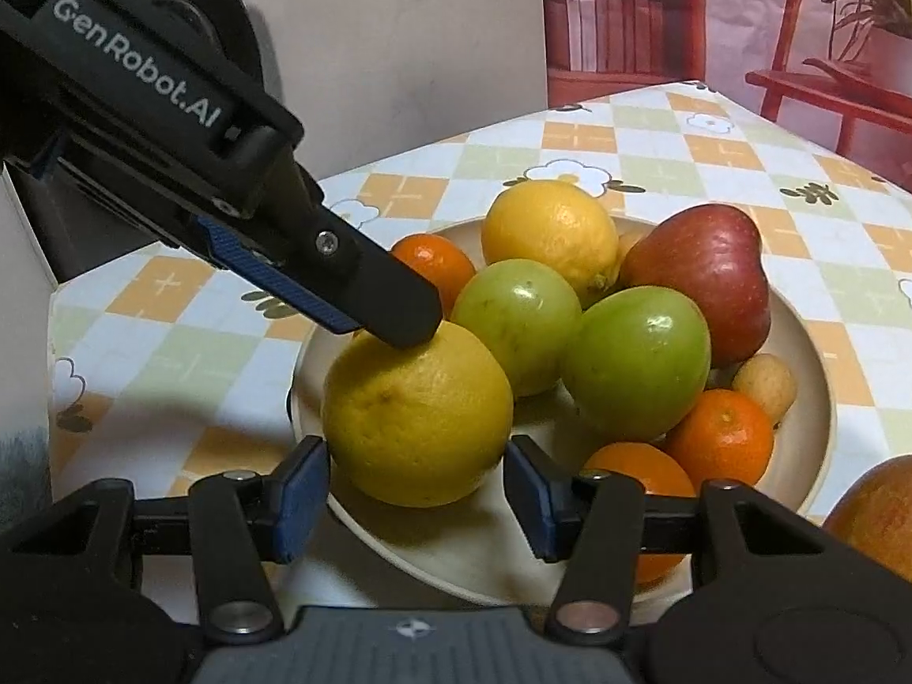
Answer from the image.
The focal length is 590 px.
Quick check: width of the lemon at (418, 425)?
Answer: I'd say 0.045 metres.
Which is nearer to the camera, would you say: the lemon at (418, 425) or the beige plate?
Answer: Should be the lemon.
